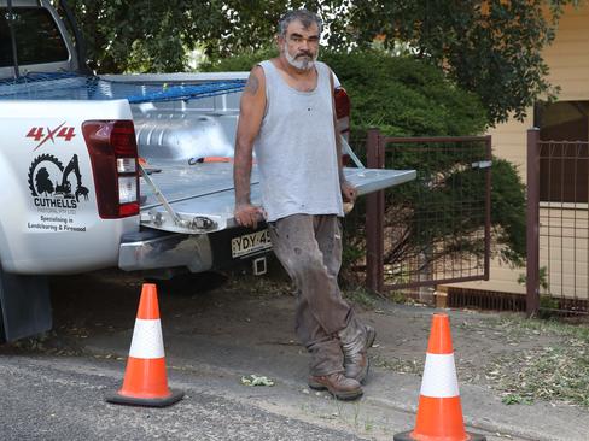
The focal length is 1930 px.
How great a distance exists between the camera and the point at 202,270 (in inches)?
388

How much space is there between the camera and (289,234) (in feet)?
31.1

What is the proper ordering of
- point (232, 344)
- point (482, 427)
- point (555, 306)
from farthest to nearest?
1. point (555, 306)
2. point (232, 344)
3. point (482, 427)

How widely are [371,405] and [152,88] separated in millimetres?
4622

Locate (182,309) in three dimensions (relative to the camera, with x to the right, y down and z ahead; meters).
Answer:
(-0.74, 0.59, 12.88)

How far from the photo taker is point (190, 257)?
31.9 ft

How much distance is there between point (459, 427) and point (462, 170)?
250 inches

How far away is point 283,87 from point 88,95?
13.2 ft

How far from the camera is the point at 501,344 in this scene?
11.4m

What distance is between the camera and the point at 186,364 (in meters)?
10.7

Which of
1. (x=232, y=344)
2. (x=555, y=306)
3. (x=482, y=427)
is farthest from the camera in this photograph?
(x=555, y=306)

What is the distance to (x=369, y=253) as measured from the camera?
13.6 meters

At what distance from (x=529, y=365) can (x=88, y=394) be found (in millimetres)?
2497

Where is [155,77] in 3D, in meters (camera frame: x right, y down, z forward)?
(-0.99, -1.01, 13.64)

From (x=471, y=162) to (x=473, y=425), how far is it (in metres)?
5.74

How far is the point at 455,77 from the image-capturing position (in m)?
16.9

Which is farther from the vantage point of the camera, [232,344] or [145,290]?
[232,344]

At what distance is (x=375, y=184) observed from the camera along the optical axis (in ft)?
35.3

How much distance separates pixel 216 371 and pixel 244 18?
7.16 meters

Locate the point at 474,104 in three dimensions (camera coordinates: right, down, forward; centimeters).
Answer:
(145, -93, 1553)

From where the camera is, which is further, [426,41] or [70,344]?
[426,41]

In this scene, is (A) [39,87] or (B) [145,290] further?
(A) [39,87]

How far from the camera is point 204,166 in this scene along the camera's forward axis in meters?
11.5
